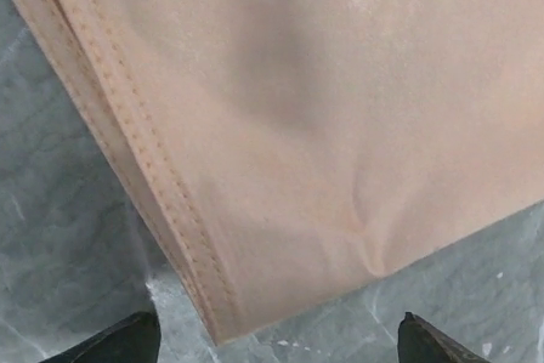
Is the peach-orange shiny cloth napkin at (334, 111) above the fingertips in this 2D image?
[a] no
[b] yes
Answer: [b] yes
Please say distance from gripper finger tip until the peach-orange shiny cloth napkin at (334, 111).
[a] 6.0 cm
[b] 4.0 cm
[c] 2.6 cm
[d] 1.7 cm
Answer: [a] 6.0 cm
